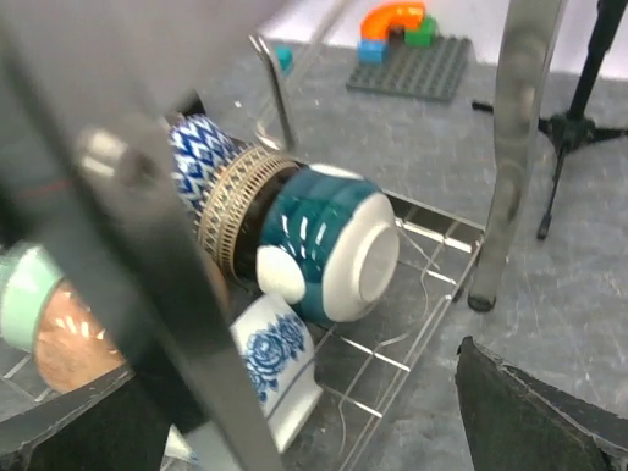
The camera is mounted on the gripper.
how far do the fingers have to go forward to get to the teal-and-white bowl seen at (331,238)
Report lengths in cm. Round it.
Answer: 14 cm
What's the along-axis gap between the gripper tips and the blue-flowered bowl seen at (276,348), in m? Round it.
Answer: 0.09 m
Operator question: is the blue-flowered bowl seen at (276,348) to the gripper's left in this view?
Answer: yes
